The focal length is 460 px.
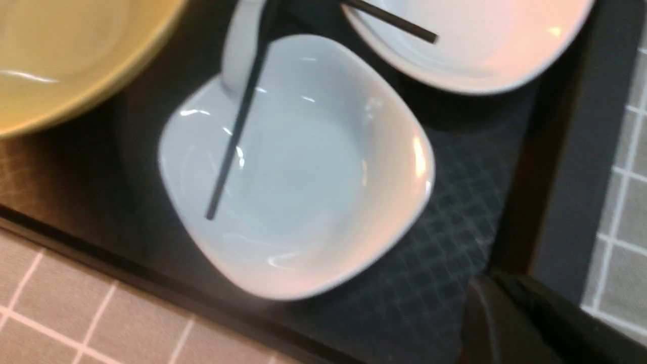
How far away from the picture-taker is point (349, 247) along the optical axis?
24.0 centimetres

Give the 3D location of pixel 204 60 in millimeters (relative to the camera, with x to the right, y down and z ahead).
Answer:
(-79, -80, 285)

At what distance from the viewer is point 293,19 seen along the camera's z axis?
29.2 cm

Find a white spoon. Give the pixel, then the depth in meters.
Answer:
(242, 50), 0.248 meters

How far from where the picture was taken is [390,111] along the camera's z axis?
248 mm

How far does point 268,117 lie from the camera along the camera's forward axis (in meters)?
0.264

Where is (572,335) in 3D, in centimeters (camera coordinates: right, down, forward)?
(4.3, 2.6, 8.3)

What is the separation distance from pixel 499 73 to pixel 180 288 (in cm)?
21.2

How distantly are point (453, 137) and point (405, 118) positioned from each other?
0.041 meters

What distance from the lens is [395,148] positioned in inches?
9.85

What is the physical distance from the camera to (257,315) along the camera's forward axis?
0.243m

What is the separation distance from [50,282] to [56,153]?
0.247ft

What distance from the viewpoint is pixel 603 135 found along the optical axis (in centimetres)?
23.9

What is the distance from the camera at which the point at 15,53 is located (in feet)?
0.937

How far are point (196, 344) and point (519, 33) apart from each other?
0.841ft
